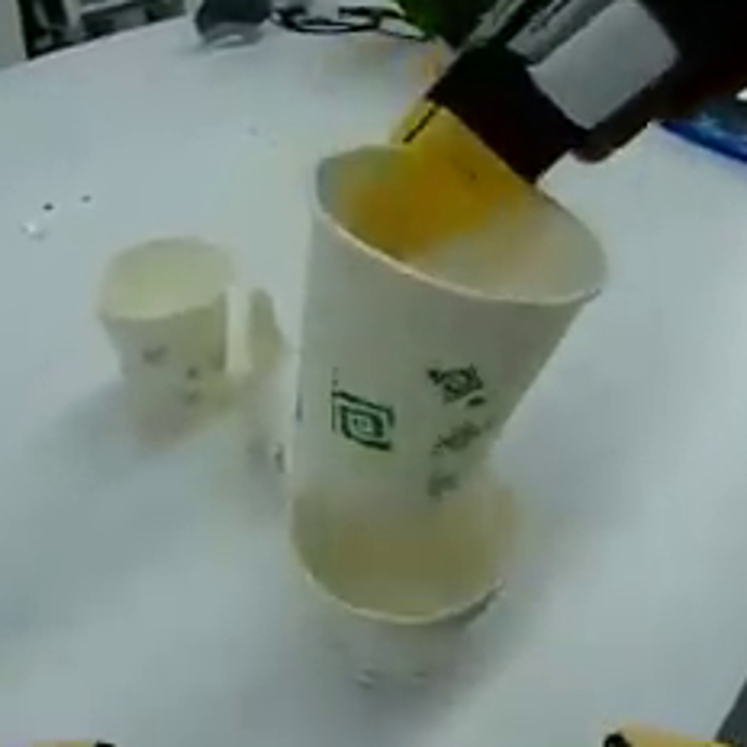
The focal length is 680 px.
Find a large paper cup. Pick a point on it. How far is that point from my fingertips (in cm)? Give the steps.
Where the fingertips would meet: pixel (339, 692), depth ≈ 12.4 cm
Large paper cup: pixel (426, 349), depth ≈ 14.1 cm
Forward = object depth - fingertip depth = 14.1 - 12.4 = 1.7 cm
Right of the fingertips ≈ 1.8 cm
Down from the fingertips ≈ -6.7 cm
Straight-line distance = √(forward² + right² + down²) = √(1.7² + 1.8² + (-6.7)²) = 7.1 cm
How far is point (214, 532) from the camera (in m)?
0.32
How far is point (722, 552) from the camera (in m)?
0.31
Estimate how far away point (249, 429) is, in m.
0.36
